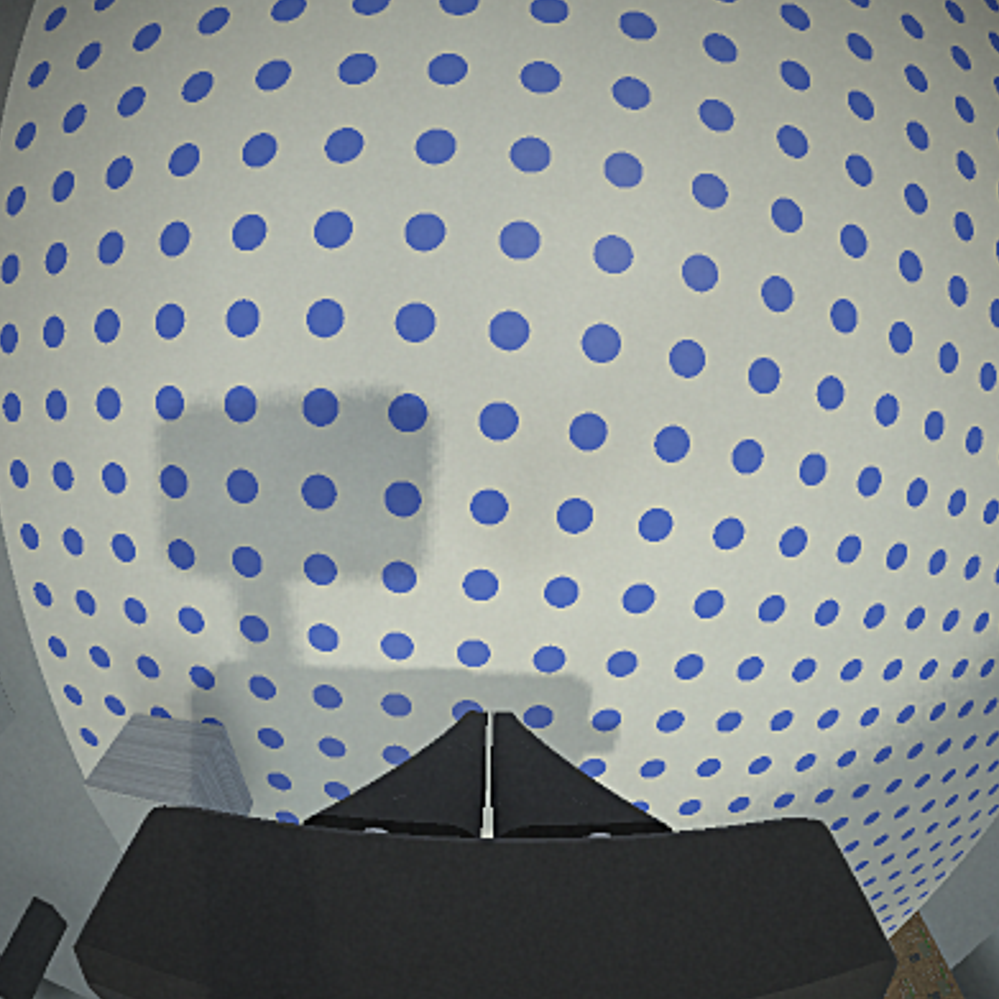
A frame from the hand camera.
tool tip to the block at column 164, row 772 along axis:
11 millimetres
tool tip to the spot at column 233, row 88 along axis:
35 millimetres
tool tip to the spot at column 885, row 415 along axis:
41 millimetres
